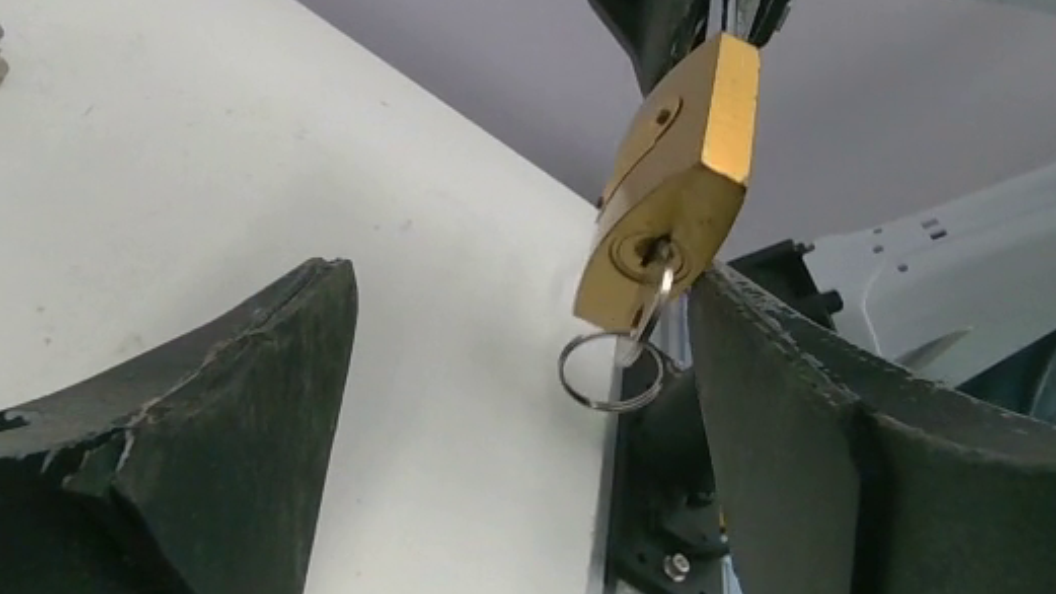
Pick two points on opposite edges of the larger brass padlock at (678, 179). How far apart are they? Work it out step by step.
Physical size: about 5.7 cm
Opposite edges: (626, 329), (730, 35)
Size in pixels = sqrt((730 - 626)^2 + (329 - 35)^2) = 312 px
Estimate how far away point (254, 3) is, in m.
0.64
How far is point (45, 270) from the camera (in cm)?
34.0
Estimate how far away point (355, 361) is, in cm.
40.3
